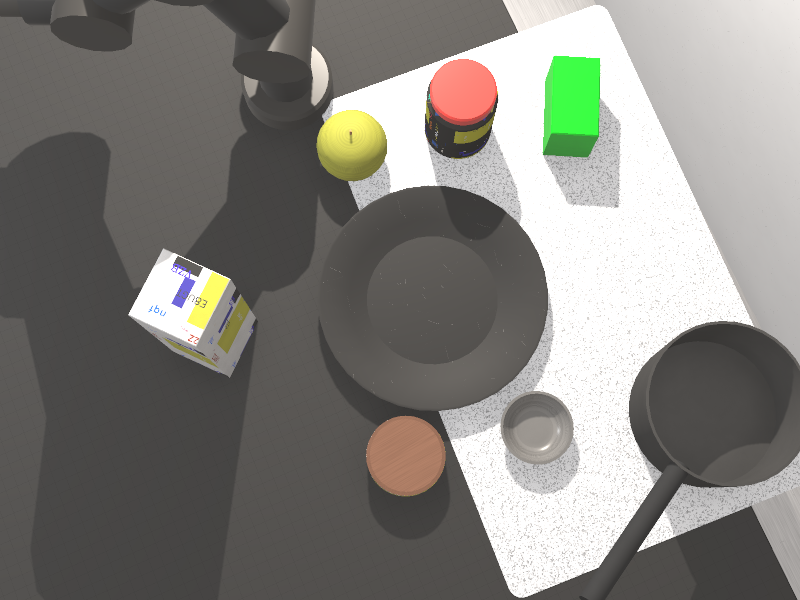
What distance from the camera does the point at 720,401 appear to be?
1.195 meters

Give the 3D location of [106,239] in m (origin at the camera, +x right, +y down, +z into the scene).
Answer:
(-0.336, -0.069, 1.235)

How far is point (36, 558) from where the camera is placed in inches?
45.71

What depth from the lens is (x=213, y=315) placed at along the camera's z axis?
1009 mm

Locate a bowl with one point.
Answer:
[537,427]

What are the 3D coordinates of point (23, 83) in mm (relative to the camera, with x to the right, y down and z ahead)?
(-444, -256, 1274)

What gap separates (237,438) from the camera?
1189mm

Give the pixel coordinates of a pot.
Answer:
(707,423)

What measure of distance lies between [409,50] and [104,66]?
0.362 meters

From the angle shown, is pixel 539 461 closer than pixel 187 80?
Yes

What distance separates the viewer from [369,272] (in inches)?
48.14

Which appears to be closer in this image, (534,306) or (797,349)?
(534,306)

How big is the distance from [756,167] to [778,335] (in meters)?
0.323

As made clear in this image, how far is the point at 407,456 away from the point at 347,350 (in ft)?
0.444

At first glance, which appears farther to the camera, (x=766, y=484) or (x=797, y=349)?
(x=797, y=349)

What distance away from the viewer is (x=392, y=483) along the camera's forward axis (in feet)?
3.756

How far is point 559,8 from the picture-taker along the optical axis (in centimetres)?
197.0

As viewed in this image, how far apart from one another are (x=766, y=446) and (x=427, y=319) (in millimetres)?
398

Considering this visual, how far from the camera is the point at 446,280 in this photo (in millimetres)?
1223
